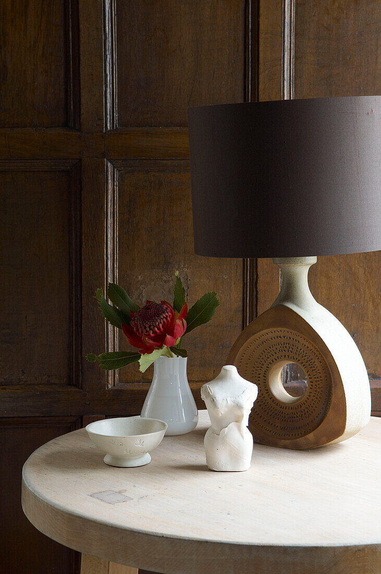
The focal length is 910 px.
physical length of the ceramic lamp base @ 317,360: 1 ft
